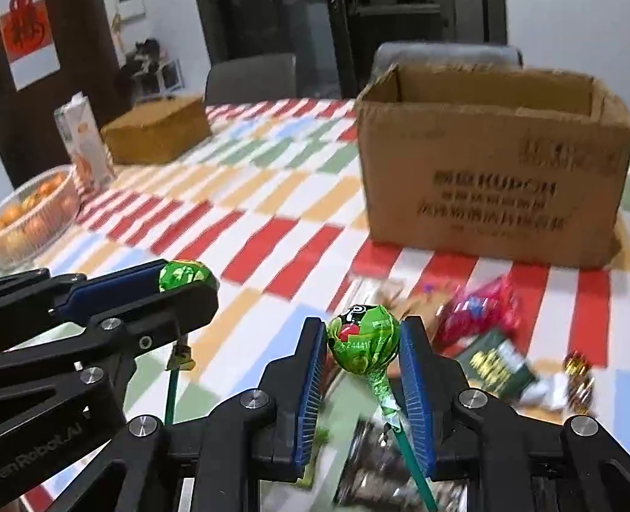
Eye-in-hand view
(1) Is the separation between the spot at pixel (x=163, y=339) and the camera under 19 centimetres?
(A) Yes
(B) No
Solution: (A) Yes
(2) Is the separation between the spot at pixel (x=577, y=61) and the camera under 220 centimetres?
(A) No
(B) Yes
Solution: (B) Yes
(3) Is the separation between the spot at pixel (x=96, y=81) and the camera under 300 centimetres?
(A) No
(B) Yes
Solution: (B) Yes
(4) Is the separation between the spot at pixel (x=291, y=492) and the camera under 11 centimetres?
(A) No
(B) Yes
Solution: (A) No
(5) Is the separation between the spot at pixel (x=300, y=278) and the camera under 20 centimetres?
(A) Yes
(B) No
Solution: (B) No
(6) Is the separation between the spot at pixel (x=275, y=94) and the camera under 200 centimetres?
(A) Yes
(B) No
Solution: (A) Yes
